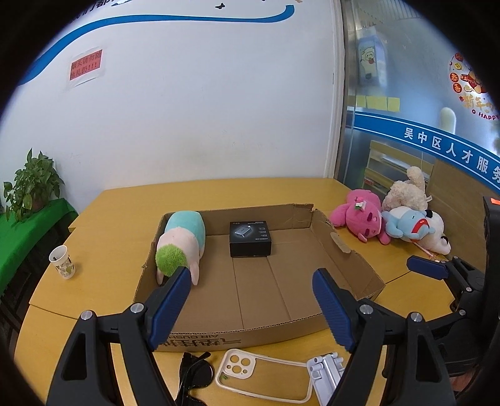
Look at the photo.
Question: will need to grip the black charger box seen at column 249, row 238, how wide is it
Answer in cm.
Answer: Approximately 10.0 centimetres.

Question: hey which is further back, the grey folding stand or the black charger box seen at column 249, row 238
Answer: The black charger box.

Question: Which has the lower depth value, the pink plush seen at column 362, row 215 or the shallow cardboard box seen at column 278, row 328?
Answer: The shallow cardboard box.

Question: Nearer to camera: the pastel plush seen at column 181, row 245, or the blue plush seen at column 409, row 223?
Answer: The pastel plush.

